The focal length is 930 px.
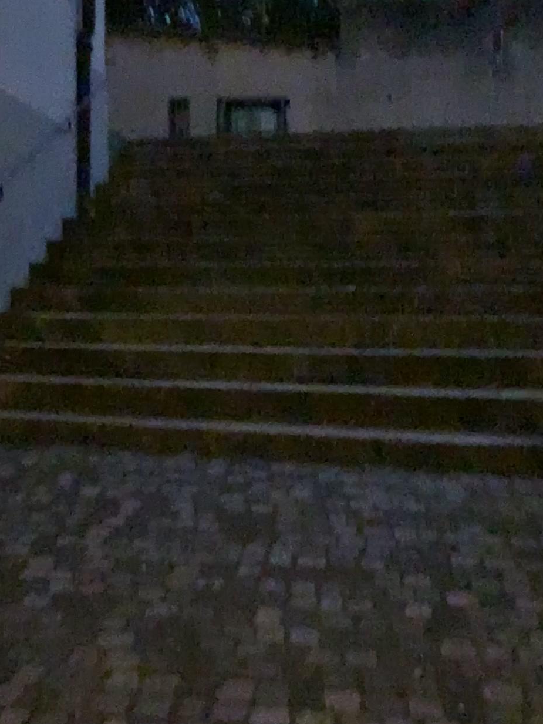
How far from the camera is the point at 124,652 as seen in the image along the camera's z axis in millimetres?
2539

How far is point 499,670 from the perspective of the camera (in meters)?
2.45

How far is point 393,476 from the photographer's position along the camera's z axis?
419 centimetres

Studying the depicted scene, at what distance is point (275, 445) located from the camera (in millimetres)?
4531

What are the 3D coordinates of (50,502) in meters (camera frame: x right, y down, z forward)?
(-0.93, 0.59, 3.83)

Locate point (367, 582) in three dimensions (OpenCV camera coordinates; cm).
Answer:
(31, 72, 300)

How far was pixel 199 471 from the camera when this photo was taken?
423cm

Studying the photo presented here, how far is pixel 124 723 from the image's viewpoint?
2197 millimetres

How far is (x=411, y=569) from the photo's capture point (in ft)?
10.2

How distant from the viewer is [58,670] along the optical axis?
244cm

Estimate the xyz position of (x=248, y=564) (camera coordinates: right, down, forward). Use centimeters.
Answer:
(-8, 70, 316)

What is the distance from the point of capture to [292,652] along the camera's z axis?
2.53 metres
